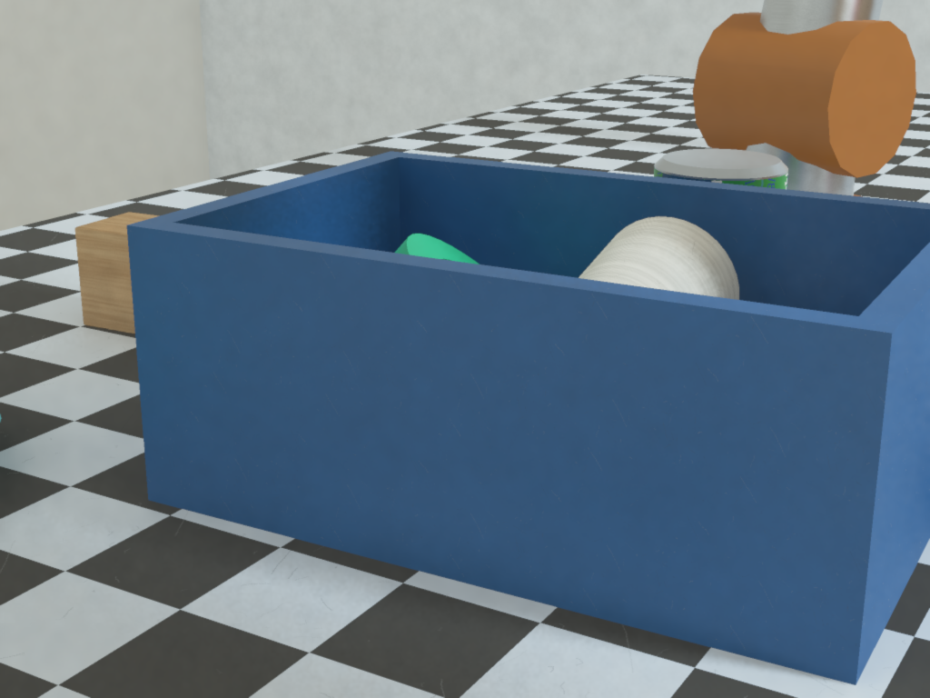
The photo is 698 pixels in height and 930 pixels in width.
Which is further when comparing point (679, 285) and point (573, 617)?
point (679, 285)

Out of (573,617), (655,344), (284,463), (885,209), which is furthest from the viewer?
(885,209)

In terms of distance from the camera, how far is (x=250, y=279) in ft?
1.690

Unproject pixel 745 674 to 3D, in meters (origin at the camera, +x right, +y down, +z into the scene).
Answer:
(0.092, 0.107, 0.444)

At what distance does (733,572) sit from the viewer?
44.8 centimetres

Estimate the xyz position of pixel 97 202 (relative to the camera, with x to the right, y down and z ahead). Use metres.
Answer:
(-1.037, -0.414, 3.797)

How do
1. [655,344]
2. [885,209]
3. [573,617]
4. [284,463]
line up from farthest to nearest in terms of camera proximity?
[885,209]
[284,463]
[573,617]
[655,344]

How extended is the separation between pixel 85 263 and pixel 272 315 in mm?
329

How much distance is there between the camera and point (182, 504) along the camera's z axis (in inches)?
22.30

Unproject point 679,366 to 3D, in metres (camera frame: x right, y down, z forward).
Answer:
(0.070, 0.006, 0.437)

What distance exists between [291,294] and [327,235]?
5.47 inches

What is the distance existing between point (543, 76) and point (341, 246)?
3086 millimetres

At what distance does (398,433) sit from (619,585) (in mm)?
99

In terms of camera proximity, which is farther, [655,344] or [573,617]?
[573,617]

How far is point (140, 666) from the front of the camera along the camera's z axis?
0.449m

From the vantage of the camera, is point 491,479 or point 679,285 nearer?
point 491,479

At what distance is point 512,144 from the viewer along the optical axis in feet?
4.765

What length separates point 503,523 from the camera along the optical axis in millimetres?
488

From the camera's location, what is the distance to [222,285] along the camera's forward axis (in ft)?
1.715

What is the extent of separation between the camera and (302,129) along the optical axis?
3952 mm

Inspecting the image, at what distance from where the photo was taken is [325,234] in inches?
25.22

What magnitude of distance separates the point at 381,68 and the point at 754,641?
343.4 centimetres

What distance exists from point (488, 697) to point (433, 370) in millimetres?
119
